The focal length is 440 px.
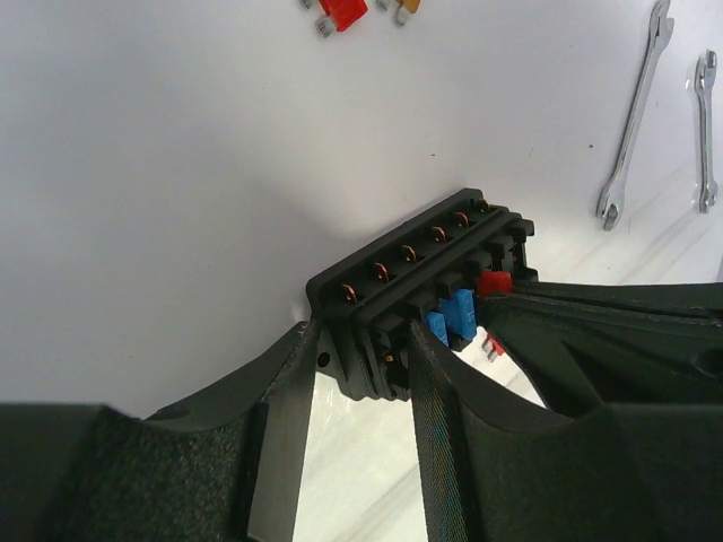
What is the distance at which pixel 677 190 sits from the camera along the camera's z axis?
397 millimetres

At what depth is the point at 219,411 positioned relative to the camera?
0.075 m

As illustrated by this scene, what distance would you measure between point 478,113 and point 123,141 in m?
0.145

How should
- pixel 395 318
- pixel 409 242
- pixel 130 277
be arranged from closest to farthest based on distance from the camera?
pixel 130 277 → pixel 395 318 → pixel 409 242

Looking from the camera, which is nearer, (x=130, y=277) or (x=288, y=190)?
(x=130, y=277)

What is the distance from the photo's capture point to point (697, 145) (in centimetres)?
41.1

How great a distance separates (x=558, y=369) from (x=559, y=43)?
0.578 ft

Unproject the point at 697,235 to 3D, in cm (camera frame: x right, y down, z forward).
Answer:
(36.0, -4.0, 46.9)

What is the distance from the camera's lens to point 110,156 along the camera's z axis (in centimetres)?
10.8

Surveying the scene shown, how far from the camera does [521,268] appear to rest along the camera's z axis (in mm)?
186

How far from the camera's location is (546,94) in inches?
8.94

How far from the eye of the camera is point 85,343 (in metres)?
0.113

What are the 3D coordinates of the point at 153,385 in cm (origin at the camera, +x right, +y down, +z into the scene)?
(-6.0, 3.2, 12.6)

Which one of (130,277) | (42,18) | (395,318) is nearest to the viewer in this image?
(42,18)

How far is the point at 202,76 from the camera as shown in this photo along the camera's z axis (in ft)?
0.388

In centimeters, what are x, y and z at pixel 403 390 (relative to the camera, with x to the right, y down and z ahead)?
(1.4, 3.9, 14.8)

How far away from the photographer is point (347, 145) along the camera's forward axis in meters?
0.154

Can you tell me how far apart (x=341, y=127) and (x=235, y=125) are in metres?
0.038

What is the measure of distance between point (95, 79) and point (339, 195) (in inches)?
3.09

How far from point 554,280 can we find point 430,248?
14.6 cm

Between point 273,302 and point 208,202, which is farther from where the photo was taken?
point 273,302

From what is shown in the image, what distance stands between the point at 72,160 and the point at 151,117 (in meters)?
0.022

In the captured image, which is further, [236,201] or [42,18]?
[236,201]
